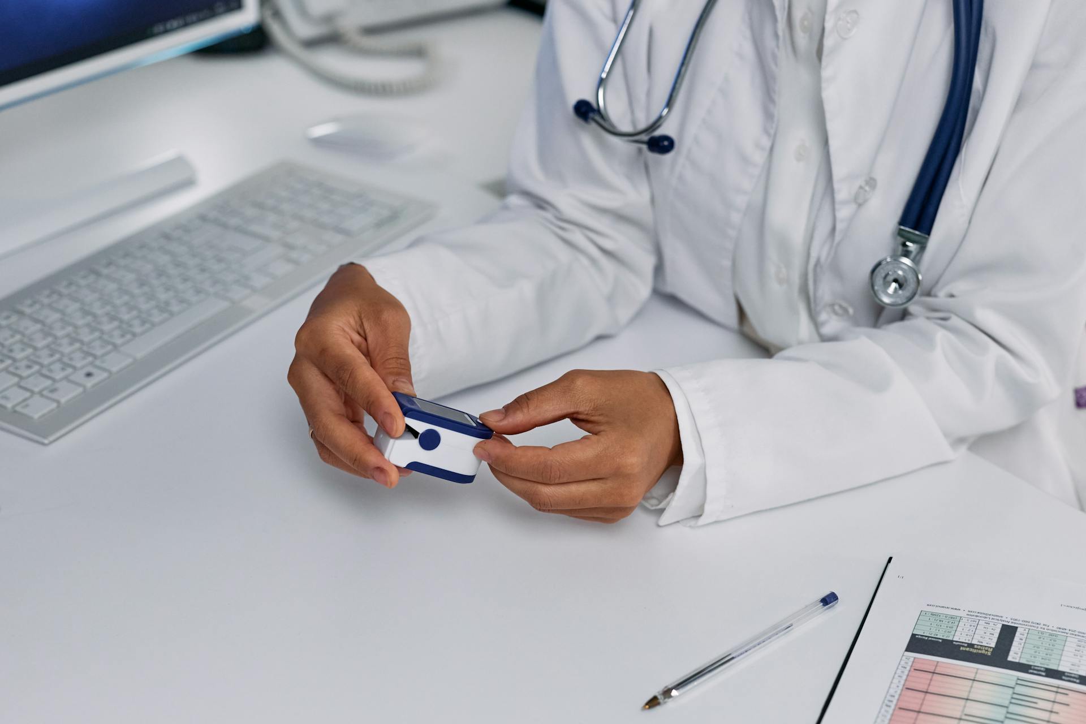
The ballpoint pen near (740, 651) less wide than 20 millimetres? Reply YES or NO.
YES
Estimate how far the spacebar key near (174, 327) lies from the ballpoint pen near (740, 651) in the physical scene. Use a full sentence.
Between the ballpoint pen near (740, 651) and the spacebar key near (174, 327), the distance is 502 millimetres.
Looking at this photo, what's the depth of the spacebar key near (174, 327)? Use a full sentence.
Along the camera's viewing axis, the spacebar key near (174, 327) is 1136 millimetres out.
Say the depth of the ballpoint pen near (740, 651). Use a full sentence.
The range from the camera to the ballpoint pen near (740, 651) is 892 millimetres.
